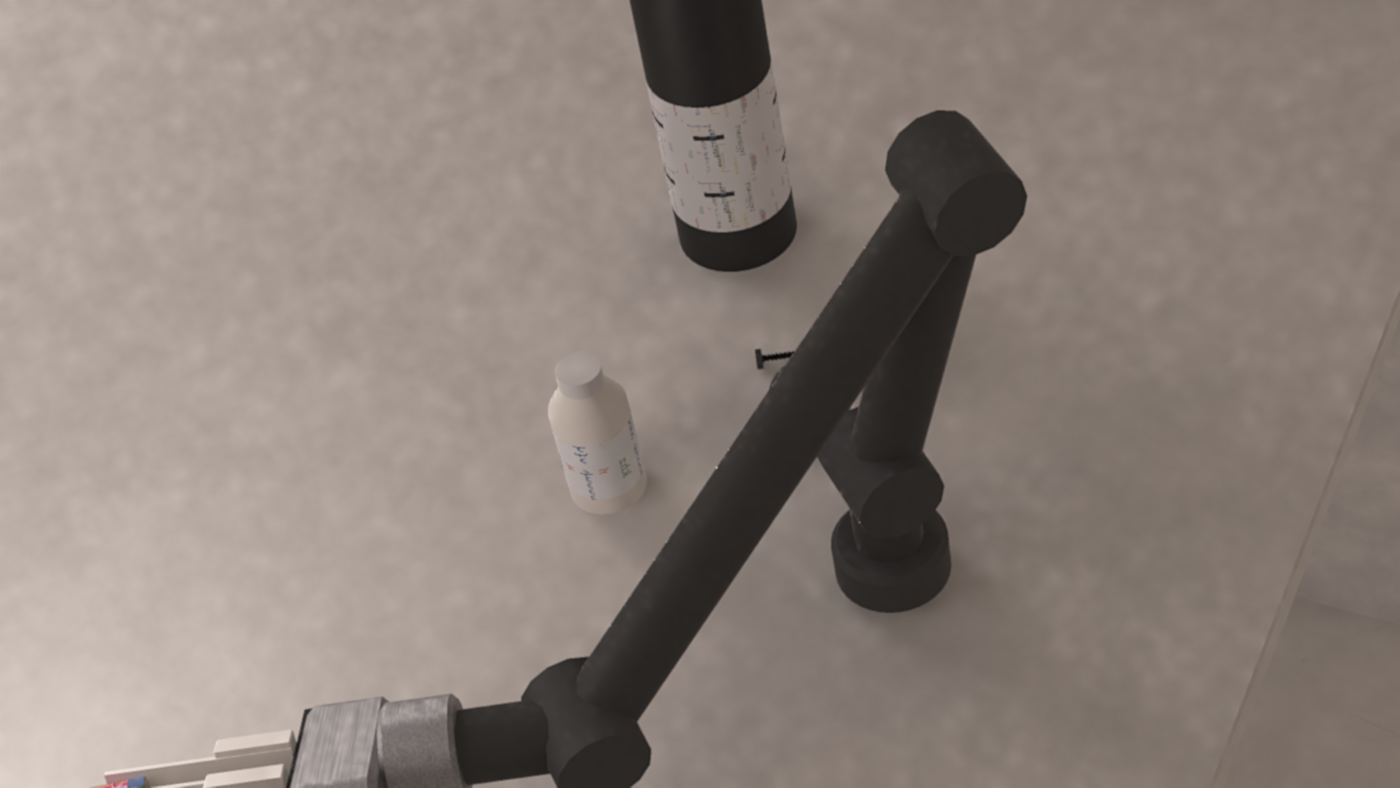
Question: depth of the bottle at (595,436)
Measure in centimeters. Leave out the unit.
Answer: 152

Question: I'd like the distance from the camera to the bolt at (770,357). Measure in centimeters. Leave out the unit.
Answer: 164

Question: How far away from the viewer does point (353,748) sit (centimeters)? Leave out the unit.
Answer: 132

Question: Tell me how far it is between the bottle at (595,436) and the bolt at (770,357). Measure in centimeters. Leave out the unit.
Answer: 18

